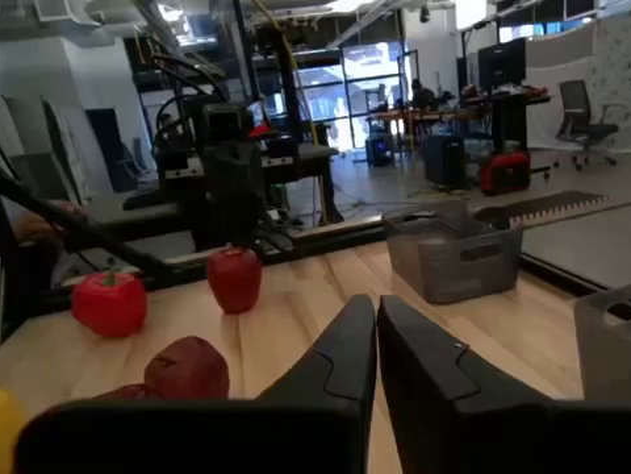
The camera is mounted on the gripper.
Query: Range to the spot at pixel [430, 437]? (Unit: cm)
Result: about 6.5 centimeters
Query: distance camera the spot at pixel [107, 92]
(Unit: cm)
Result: about 467.5 centimeters
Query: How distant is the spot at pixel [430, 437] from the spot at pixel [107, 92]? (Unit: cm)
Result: about 536.2 centimeters
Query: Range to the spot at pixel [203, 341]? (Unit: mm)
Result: about 382 millimeters
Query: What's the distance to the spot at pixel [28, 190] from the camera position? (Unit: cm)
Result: about 67.5 centimeters
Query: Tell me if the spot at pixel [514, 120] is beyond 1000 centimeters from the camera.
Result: no
